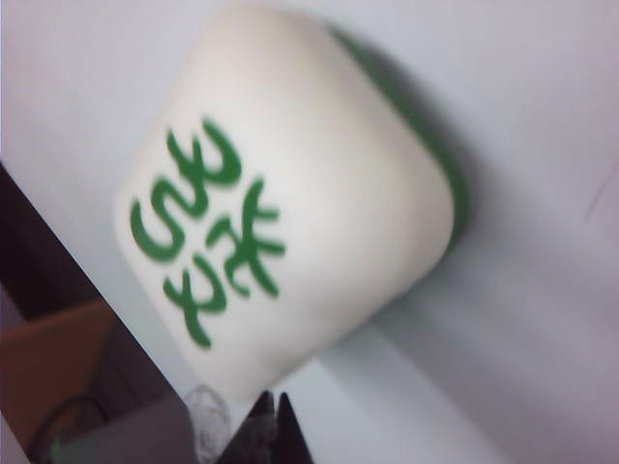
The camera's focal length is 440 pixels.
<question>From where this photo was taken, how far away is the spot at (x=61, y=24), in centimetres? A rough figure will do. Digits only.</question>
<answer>25</answer>
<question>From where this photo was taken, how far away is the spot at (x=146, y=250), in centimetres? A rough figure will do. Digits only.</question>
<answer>14</answer>
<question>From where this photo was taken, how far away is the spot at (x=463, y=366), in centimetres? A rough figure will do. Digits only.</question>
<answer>15</answer>
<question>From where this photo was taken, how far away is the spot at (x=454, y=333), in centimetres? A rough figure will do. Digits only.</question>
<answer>15</answer>
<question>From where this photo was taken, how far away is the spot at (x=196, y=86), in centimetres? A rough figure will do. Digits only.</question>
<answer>11</answer>
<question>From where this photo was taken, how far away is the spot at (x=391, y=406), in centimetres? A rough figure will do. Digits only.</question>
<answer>17</answer>
